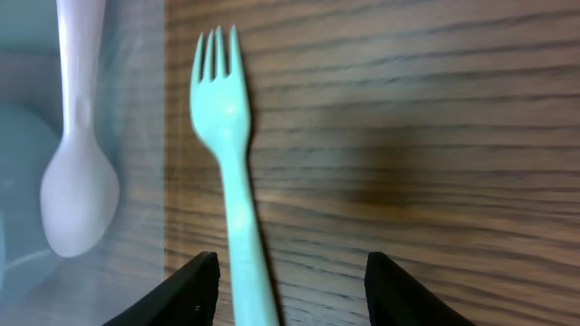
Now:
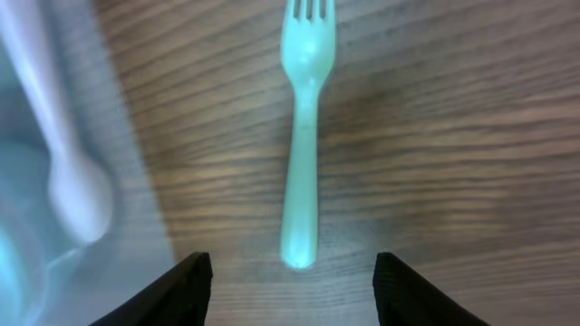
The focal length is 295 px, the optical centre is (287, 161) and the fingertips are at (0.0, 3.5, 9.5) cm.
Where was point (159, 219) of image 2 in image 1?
[162, 248]
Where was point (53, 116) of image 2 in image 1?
[77, 91]
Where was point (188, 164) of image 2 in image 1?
[217, 191]
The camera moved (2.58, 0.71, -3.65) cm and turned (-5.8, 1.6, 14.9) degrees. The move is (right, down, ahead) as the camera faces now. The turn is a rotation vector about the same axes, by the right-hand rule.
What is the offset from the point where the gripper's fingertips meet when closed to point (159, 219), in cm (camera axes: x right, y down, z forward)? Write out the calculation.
Match in image 1: (162, 248)
Lens distortion: small
Corrected for the turn = (162, 248) rotated by (5.8, -1.6, -14.9) degrees = (179, 247)
Disparity in y = 247 - 219 = 28 px
Pixels from centre = 247 - 161 = 86 px
Depth = (focal length · move down - pixels from centre · move ahead) / disparity = (295 · 0.71 - 86 · (-3.65)) / 28 = (209.45 - (-313.9)) / 28 = 523.35 / 28 = 18.7 cm
Right of the camera = (x - centre x) · depth / focal length = (159 - 287) · 18.7 / 295 = -8.1 cm
Down from the camera = (y - centre y) · depth / focal length = (219 - 161) · 18.7 / 295 = 3.7 cm
Offset = (right, down, depth) - fingertips = (-8.1, 3.7, 18.7) - (0.0, 3.5, 9.5) = (-8.1, 0.2, 9.2) cm
Between the fingers? no
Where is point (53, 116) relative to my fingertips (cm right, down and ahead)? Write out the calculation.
Match in image 1: (77, 91)
Lens distortion: small
Corrected for the turn = (77, 91) rotated by (5.8, -1.6, -14.9) degrees = (44, 118)
Disparity in x = 44 - 53 = -9 px, too small to triangulate
Depth ≈ 18.1 cm
Right of the camera ≈ -14.6 cm
Down from the camera ≈ -2.8 cm
Offset = (right, down, depth) - fingertips = (-14.6, -2.8, 18.1) - (0.0, 3.5, 9.5) = (-14.6, -6.3, 8.6) cm
Between the fingers? no
